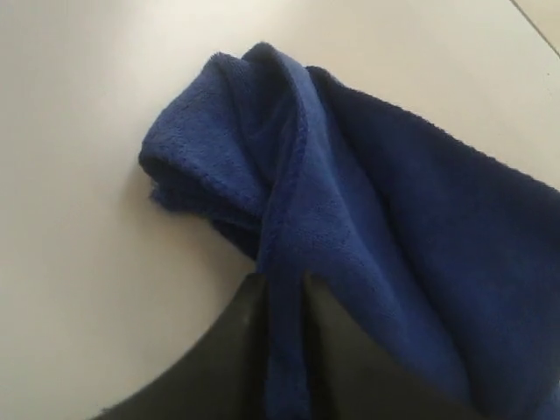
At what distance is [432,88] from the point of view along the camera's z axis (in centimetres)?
33.7

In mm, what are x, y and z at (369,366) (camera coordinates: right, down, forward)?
(15, 30, 74)

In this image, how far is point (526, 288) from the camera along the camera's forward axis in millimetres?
173

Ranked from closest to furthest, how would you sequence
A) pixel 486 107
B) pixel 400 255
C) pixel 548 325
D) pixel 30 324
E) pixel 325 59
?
pixel 30 324 → pixel 548 325 → pixel 400 255 → pixel 325 59 → pixel 486 107

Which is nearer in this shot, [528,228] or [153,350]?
[153,350]

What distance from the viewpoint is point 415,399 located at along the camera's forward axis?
0.209ft

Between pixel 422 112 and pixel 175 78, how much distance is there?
18.3 centimetres

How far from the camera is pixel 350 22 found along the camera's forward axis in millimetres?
323

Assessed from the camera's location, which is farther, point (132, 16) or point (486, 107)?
point (486, 107)

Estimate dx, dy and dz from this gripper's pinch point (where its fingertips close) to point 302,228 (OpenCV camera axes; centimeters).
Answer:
(0.7, -1.8, 3.3)

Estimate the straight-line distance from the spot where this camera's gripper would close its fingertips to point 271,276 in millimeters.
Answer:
30

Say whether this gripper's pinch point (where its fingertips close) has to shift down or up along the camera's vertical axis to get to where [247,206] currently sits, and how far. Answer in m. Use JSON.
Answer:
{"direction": "up", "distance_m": 0.026}

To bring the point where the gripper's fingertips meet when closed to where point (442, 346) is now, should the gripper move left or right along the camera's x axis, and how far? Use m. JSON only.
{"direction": "right", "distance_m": 0.065}

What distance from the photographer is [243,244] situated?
7.07 inches

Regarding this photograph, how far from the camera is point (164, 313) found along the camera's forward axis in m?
0.156

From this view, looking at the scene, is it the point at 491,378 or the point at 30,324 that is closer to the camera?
the point at 30,324

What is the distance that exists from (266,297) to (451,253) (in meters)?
0.111

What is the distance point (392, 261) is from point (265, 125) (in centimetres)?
8.2

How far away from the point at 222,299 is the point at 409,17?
1.036ft

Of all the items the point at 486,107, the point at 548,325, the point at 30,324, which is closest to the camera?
the point at 30,324

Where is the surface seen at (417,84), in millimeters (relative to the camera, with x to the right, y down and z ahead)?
(106, -81, 329)

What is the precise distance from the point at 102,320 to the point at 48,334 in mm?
16

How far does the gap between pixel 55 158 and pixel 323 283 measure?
0.380 feet

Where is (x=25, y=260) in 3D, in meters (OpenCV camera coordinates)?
(-0.084, 0.023, 0.144)

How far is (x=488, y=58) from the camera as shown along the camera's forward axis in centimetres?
41.8

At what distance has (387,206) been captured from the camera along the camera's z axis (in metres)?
0.202

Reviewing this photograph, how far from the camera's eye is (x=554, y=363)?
6.47 inches
